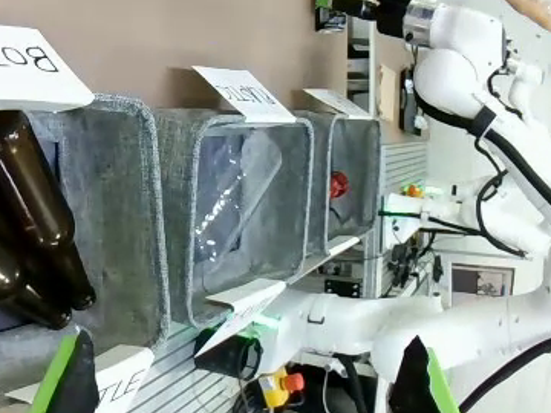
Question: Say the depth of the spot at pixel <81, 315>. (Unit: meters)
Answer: 0.499 meters

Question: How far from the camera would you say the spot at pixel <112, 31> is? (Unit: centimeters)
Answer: 53.7 centimeters

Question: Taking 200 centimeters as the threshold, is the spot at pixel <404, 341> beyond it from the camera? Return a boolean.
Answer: false

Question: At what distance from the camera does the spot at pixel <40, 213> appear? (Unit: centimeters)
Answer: 40.6 centimeters

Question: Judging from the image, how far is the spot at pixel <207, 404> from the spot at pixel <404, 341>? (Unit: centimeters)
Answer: 40.1 centimeters

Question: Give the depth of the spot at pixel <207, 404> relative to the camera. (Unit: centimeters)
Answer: 103.8 centimeters

